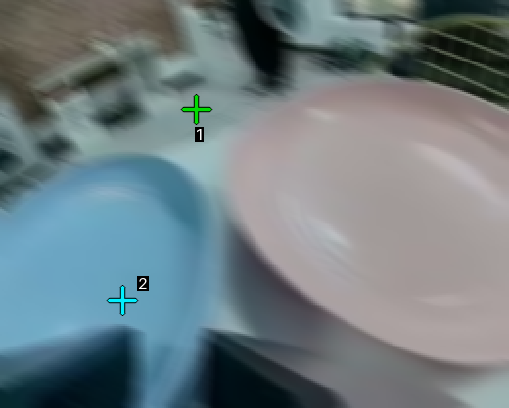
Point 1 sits 2.10 m from the camera.
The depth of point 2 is 0.12 m.
